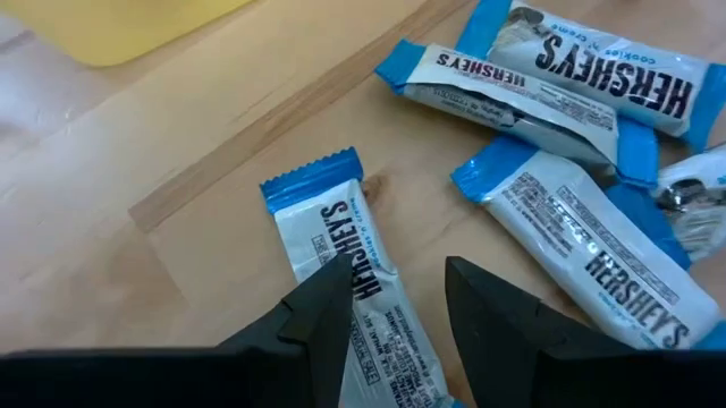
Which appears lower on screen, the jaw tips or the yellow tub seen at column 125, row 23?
the jaw tips
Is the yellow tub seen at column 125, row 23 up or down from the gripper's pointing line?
up
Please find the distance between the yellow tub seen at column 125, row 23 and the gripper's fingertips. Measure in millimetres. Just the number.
126
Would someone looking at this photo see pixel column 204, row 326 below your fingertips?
yes
